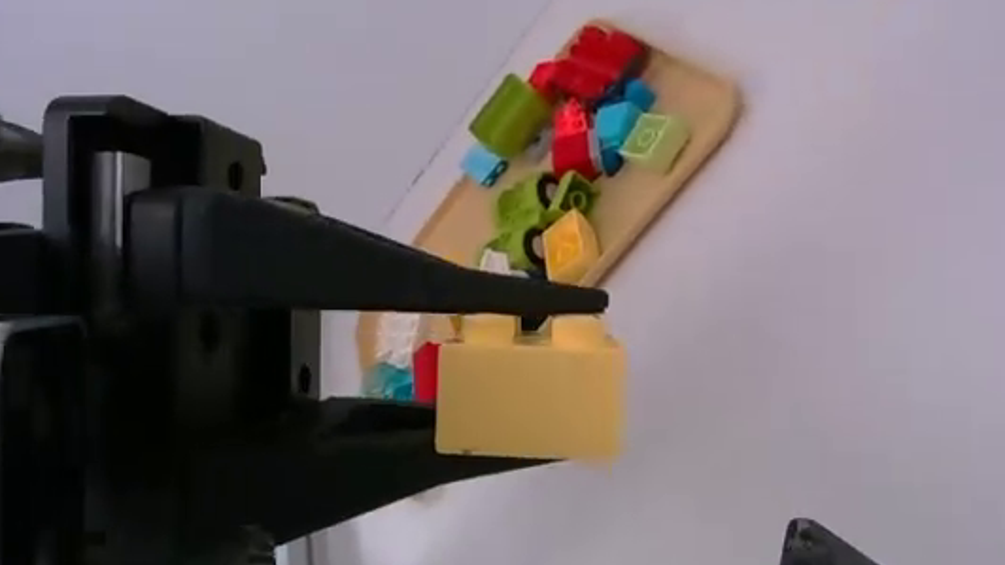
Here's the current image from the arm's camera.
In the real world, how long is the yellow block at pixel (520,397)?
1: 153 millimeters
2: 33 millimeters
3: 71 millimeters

2

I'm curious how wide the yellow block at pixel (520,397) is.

22 millimeters

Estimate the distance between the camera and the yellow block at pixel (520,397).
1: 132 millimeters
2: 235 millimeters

1

